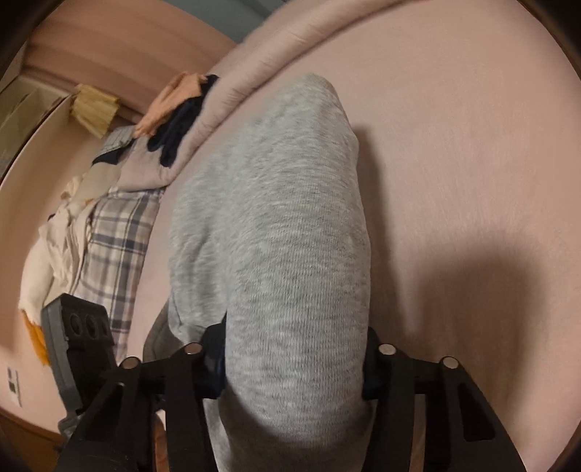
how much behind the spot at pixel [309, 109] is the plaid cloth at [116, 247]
50.8 cm
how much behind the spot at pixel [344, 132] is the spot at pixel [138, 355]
31.8 cm
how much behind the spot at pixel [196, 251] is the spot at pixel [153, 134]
43.5 cm
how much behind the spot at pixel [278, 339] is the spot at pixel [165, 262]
39.2 cm
